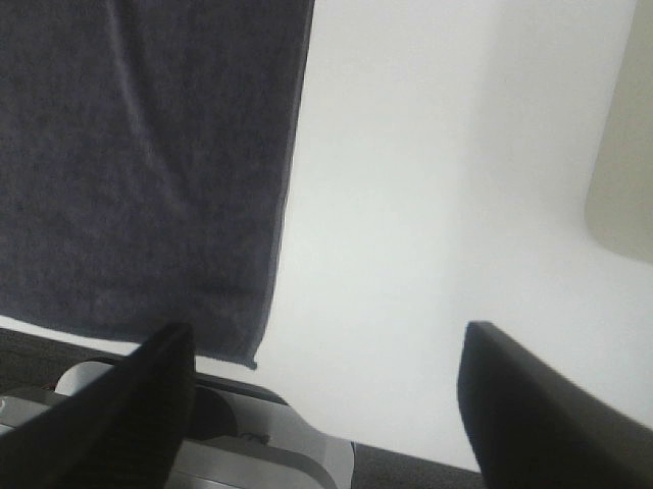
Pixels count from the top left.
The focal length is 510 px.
What's the depth to the spot at x=332, y=42? 384 millimetres from the camera.
Between the spot at x=30, y=312 and the spot at x=34, y=424, how far is it? The distance is about 377 millimetres.
depth of the spot at x=34, y=424 75 millimetres.
need distance the spot at x=284, y=45 to the spot at x=394, y=223 My estimate is 157 millimetres.
